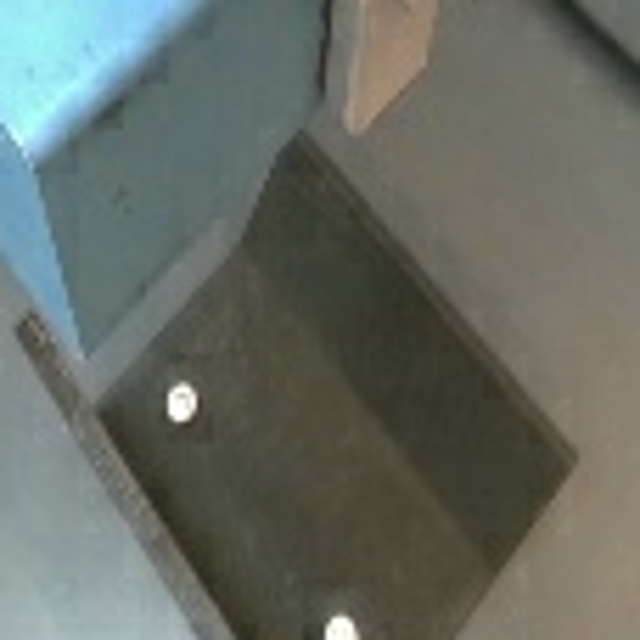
> Tell me the distance from the viewpoint to the spot at pixel <401, 221>. In centimetres, please. A rough figure will do. Say it as you would aloud.
Thirty-three centimetres
> the camera and the spot at pixel <227, 480> less than 60 centimetres apart?
Yes
> Estimate depth: the spot at pixel <70, 569>. In centimetres, please. A rough figure will do. Say it as you would aloud.
Twenty-nine centimetres
> Quick one: depth of the spot at pixel <294, 384>? In centimetres, please. A rough figure will do. Say it as you would aloud.
Thirty centimetres
> Please determine how far apart the spot at pixel <294, 384> and the spot at pixel <70, 569> are. In centimetres, please. A rough figure will do. Say it as you would aloud.
Nine centimetres
> Work out how far the spot at pixel <491, 103> is from the camera's viewpoint. In centimetres, please. A rough figure will do. Say it as you would aloud.
Thirty-four centimetres
> How far is it from the spot at pixel <401, 221> over to the spot at pixel <160, 300>? In centimetres, please. A rough figure will do. Say it as you would aloud.
Nine centimetres
